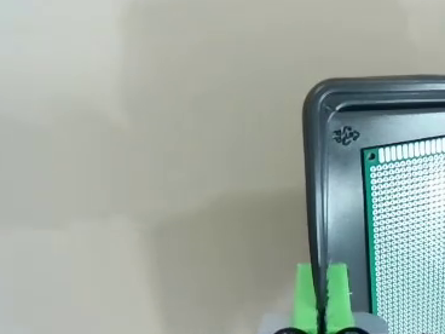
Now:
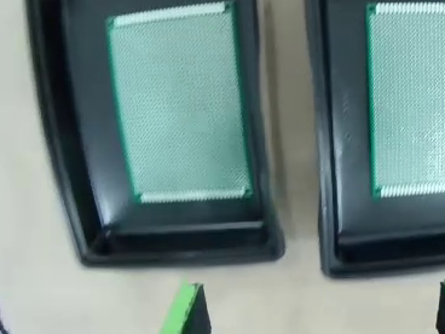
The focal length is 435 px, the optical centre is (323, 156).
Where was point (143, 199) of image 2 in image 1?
out of view
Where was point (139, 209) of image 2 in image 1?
out of view
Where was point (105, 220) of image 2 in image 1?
out of view
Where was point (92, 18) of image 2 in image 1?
out of view
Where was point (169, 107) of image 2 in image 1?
out of view
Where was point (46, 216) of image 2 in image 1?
out of view
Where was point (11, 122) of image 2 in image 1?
out of view
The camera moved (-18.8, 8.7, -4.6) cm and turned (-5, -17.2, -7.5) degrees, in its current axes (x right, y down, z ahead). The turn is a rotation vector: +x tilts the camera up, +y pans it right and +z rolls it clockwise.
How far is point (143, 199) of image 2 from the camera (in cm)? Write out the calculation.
In image 1: out of view, so can't triangulate
Depth ≈ 27.0 cm
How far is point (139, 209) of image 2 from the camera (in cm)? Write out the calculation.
In image 1: out of view, so can't triangulate
Depth ≈ 27.1 cm
